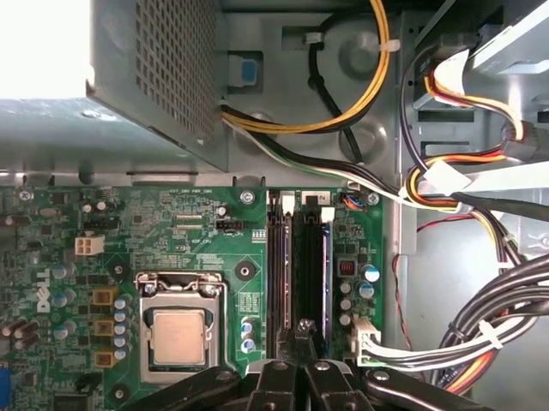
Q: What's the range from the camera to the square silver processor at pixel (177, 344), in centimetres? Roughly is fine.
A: I'd say 20 centimetres.
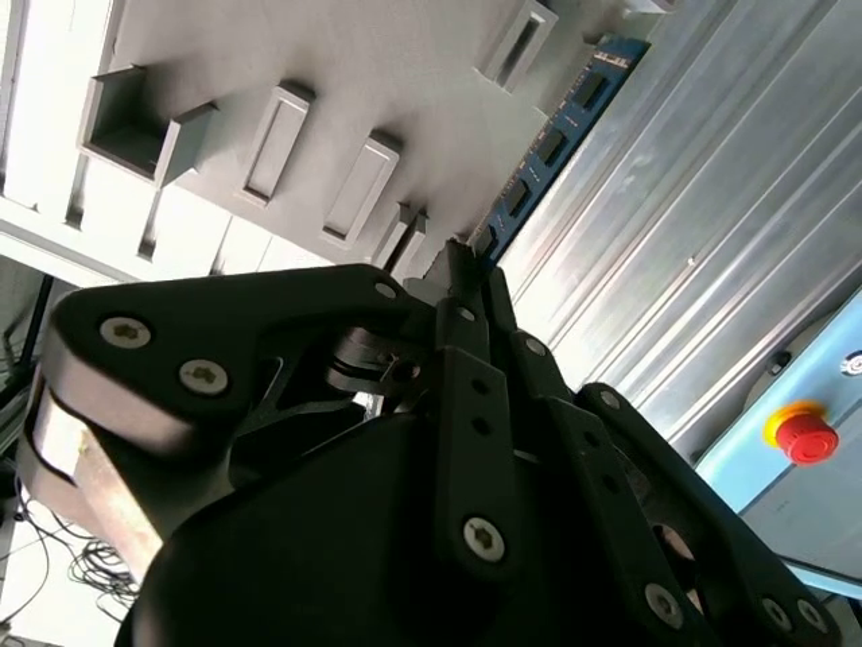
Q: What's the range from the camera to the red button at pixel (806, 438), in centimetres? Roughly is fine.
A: I'd say 30 centimetres.
